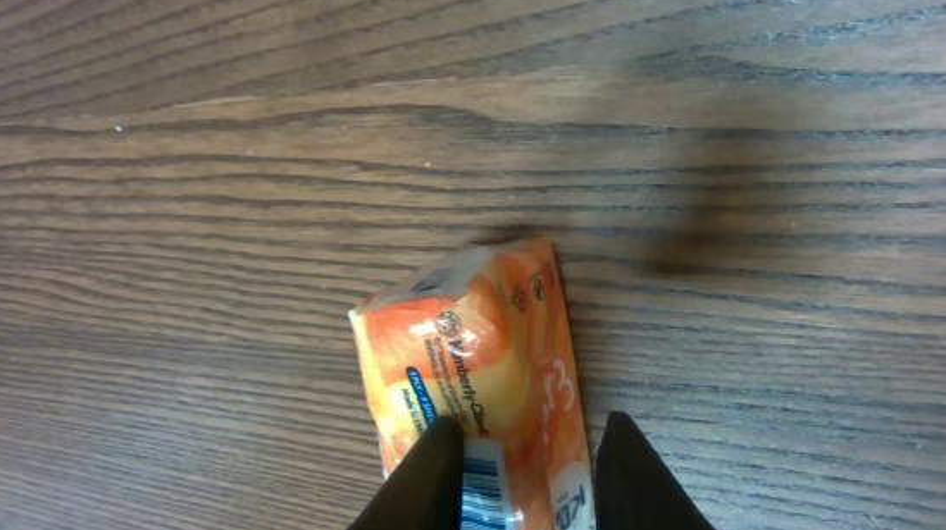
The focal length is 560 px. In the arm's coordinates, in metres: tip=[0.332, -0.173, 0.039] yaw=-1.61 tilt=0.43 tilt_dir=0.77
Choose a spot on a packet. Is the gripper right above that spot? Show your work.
Packet: at (462, 338)
Spot straight below the gripper: (514, 445)
Gap right in the picture ≈ -0.007 m
Gap up in the picture ≈ 0.021 m
Picture right, in the arm's axes = (cos(yaw), sin(yaw)) = (cos(-1.61), sin(-1.61)) = (-0.039, -0.999)
Picture up, in the arm's axes = (-sin(yaw), cos(yaw)) = (0.999, -0.039)
Move = gap right · picture right + gap up · picture up = -0.007 · (-0.039, -0.999) + 0.021 · (0.999, -0.039) = (0.021, 0.006) m
New position = tip + move = (0.332, -0.173) + (0.021, 0.006) = (0.353, -0.167) m
Length of the move = √(0.021² + 0.006²) = 0.022 m
Lined up (within 0.02 m)? 0.022 ≥ 0.02, so no
